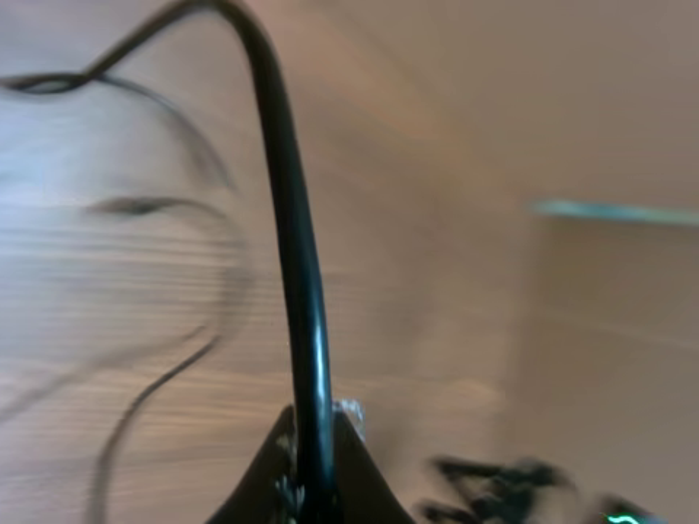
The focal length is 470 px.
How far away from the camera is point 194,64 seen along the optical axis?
0.368 meters

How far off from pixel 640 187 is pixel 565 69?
0.391m

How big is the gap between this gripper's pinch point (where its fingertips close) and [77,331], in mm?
300

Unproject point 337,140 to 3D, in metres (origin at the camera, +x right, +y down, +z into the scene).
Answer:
(-0.014, -0.130, 0.505)

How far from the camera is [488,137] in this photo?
73.2 cm

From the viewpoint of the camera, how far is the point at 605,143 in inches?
26.28

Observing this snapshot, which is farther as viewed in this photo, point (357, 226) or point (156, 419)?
point (357, 226)

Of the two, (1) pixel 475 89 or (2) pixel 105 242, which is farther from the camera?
(1) pixel 475 89

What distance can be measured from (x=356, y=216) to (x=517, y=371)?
2.156 ft

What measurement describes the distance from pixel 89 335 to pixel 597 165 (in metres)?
0.733

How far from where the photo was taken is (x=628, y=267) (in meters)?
0.942

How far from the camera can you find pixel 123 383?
359 mm

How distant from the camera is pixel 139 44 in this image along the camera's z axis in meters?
0.333

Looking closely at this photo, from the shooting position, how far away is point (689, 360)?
2.831 feet

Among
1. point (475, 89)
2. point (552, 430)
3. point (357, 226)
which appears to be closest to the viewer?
point (357, 226)

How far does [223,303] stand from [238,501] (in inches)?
14.89

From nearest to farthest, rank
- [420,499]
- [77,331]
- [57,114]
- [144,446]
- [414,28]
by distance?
[57,114] → [77,331] → [144,446] → [414,28] → [420,499]

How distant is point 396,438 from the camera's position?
688 mm

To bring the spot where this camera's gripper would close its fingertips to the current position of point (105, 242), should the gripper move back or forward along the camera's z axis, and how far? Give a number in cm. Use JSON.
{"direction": "forward", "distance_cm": 24.0}

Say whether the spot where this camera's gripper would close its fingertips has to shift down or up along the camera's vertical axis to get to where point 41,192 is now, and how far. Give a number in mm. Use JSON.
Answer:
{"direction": "up", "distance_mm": 80}

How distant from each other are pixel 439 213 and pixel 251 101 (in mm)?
355

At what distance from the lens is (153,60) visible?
34.3 centimetres

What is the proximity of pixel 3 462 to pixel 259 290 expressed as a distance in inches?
9.33

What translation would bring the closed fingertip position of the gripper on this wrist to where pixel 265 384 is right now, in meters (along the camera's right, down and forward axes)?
(-0.079, 0.091, 0.381)

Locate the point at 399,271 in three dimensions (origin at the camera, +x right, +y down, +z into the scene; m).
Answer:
(0.065, 0.012, 0.630)

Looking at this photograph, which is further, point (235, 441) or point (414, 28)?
point (414, 28)

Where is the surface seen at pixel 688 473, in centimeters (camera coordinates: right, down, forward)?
(57.6, 36.2, 83.7)
